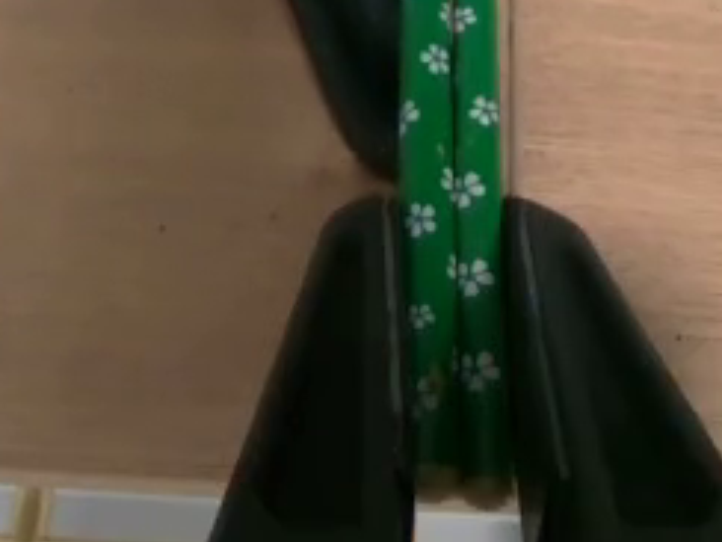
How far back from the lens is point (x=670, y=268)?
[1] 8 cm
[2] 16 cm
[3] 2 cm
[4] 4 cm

[2] 16 cm

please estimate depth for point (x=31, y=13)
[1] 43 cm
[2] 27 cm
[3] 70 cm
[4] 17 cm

[4] 17 cm

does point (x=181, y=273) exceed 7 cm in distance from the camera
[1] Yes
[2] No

[1] Yes

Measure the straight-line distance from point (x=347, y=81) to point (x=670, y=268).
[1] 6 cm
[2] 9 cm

[1] 6 cm

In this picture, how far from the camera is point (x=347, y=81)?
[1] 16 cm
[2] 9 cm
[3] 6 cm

[1] 16 cm

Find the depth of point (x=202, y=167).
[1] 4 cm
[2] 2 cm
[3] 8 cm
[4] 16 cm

[4] 16 cm

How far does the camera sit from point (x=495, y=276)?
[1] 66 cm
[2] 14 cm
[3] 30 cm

[2] 14 cm

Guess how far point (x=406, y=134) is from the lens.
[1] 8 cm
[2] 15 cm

[2] 15 cm

